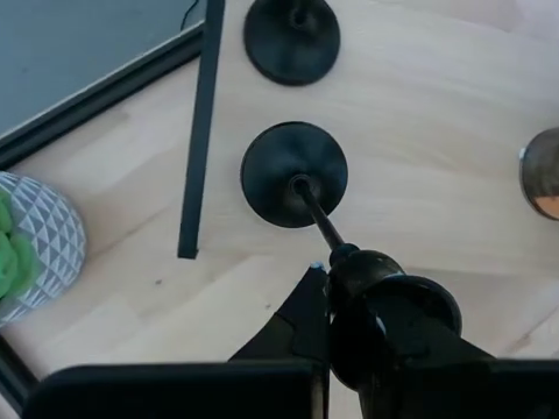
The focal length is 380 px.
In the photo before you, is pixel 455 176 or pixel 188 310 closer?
pixel 455 176

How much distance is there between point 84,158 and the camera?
386mm

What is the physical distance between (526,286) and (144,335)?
0.459 metres

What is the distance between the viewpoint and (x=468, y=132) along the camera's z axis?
288 mm

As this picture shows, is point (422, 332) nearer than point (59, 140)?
Yes

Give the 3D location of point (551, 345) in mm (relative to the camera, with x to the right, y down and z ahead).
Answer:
(351, 175, 465)

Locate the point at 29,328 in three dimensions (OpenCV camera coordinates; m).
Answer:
(-0.249, 0.119, 0.382)

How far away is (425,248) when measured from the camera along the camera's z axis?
0.283 m

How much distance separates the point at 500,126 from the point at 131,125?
344 mm

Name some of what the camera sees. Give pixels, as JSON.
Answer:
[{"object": "cup", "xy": [345, 253]}]

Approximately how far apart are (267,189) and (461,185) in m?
0.160

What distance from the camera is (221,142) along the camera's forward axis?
0.261 metres

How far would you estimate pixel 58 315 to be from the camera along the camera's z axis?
15.16 inches

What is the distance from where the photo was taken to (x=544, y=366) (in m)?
0.034

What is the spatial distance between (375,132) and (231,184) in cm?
11.3

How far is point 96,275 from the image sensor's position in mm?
389

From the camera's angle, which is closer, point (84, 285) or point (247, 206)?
point (247, 206)

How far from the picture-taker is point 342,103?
27.4 centimetres
